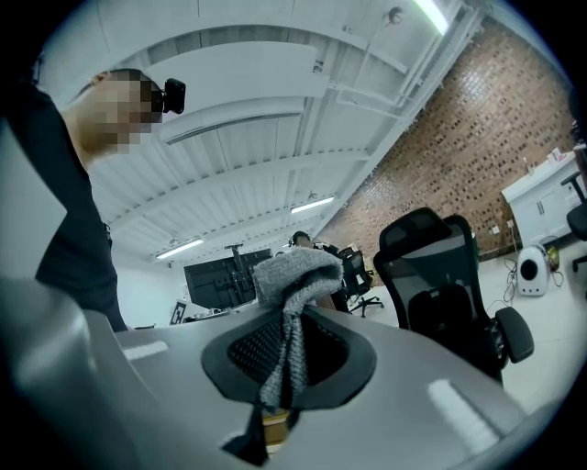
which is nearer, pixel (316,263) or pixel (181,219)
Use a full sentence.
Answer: Of pixel (316,263) and pixel (181,219), the lower depth value goes to pixel (316,263).
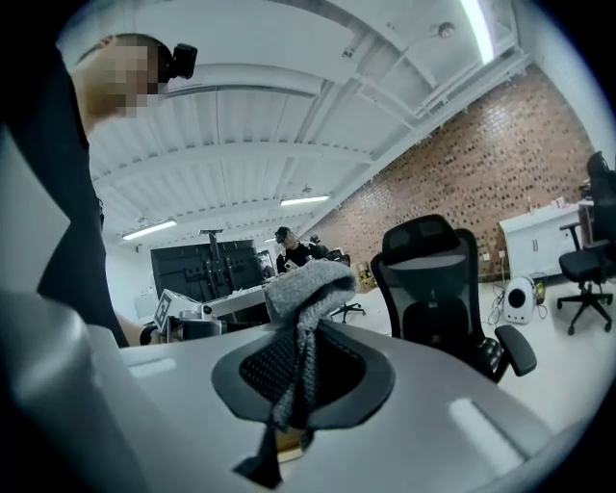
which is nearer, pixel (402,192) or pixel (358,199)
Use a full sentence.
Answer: Of pixel (402,192) and pixel (358,199), the lower depth value goes to pixel (402,192).
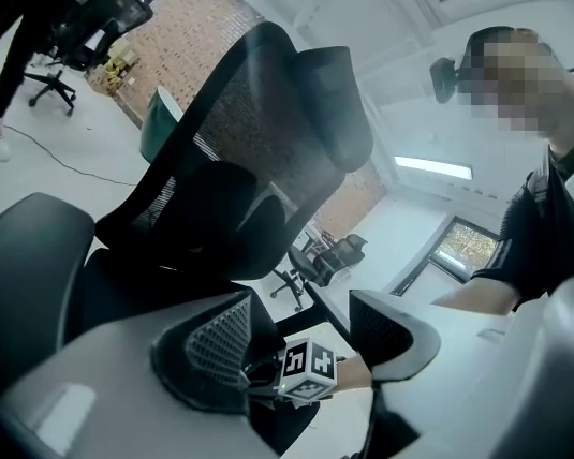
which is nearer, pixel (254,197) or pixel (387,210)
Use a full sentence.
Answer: Of pixel (254,197) and pixel (387,210), the lower depth value goes to pixel (254,197).
